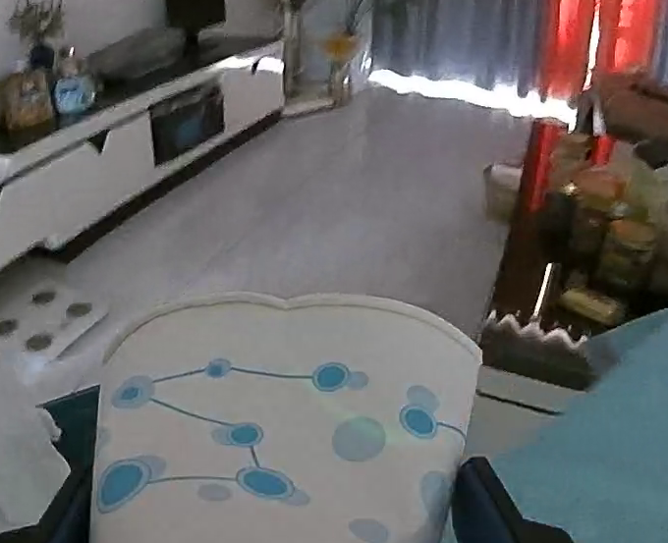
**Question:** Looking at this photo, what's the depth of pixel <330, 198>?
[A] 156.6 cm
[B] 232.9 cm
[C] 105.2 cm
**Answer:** [B] 232.9 cm

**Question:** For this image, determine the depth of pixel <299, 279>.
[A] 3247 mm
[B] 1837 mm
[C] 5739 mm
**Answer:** [B] 1837 mm

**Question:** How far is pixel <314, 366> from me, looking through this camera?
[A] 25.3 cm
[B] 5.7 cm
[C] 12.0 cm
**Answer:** [C] 12.0 cm

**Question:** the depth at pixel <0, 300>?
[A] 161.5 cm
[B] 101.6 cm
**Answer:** [A] 161.5 cm

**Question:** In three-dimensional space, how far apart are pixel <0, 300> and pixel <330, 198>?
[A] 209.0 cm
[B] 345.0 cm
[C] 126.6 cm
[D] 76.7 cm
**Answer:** [C] 126.6 cm

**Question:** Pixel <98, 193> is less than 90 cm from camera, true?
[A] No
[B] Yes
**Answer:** [A] No

